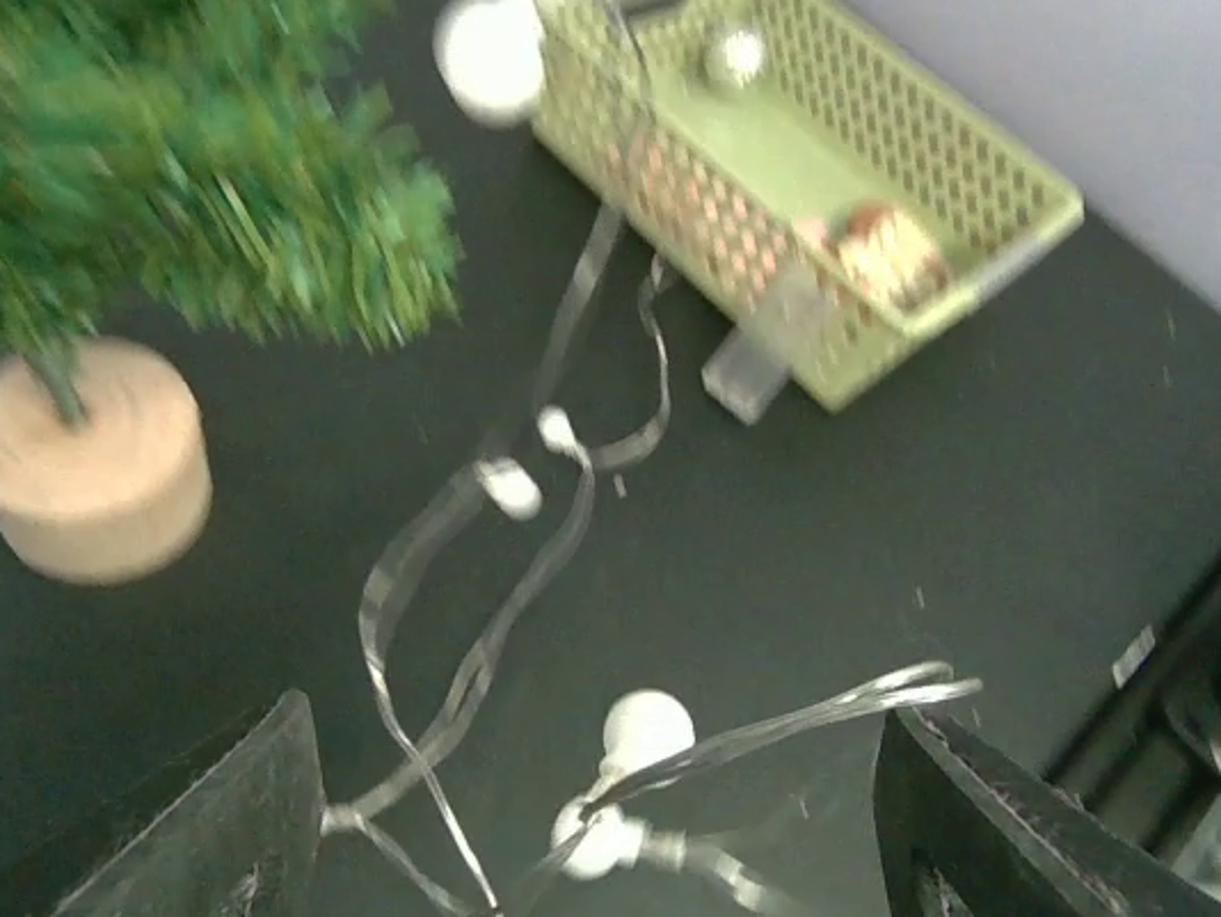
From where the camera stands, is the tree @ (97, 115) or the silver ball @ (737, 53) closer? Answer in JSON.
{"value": "tree"}

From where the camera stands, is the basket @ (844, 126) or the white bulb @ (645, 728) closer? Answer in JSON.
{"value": "white bulb"}

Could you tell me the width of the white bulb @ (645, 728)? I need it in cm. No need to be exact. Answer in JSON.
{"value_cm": 4}

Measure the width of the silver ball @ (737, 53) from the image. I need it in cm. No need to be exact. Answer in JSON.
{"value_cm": 4}

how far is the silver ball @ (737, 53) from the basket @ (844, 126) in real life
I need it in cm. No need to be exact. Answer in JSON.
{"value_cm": 9}

